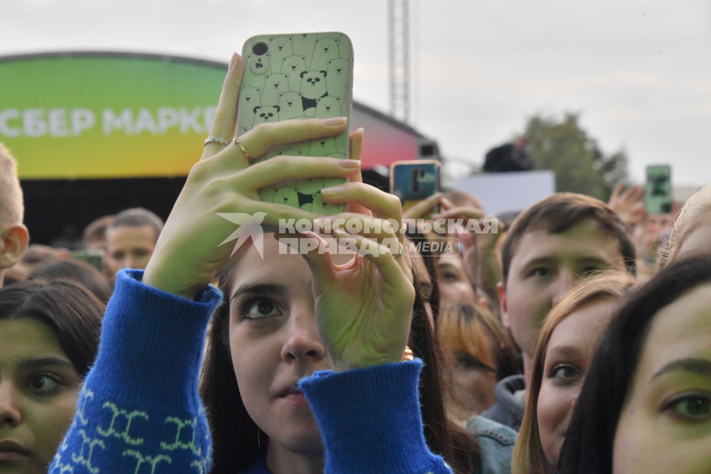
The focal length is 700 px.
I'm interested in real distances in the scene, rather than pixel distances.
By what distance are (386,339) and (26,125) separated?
22.7 ft

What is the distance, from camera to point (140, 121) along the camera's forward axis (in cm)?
750

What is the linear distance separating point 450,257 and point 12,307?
2.56 meters

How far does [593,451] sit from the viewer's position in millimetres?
1153

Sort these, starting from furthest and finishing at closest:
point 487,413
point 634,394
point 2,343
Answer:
point 487,413, point 2,343, point 634,394

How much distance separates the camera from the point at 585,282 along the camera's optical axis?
2.14 meters

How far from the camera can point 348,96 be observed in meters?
1.31

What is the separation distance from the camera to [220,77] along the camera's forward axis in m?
7.04

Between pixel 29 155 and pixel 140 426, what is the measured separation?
696cm

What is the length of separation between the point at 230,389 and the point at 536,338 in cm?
131

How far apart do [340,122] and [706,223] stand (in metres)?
0.99

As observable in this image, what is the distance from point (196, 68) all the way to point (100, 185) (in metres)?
4.18

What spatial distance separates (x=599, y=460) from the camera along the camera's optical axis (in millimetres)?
1148

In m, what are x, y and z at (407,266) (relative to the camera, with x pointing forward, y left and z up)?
(1.29, -0.10, -0.05)

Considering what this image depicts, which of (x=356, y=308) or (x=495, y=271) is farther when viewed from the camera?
(x=495, y=271)

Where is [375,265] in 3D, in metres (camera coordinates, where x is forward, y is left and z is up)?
(1.24, -0.04, -0.05)

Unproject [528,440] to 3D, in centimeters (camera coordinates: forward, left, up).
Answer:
(197, -49, -57)

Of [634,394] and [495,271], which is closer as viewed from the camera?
[634,394]

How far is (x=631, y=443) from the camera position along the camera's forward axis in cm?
106

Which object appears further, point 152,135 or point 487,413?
point 152,135

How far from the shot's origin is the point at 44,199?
39.2ft

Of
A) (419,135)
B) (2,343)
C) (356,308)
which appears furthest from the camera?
(419,135)

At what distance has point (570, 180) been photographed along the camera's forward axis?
36.2 meters
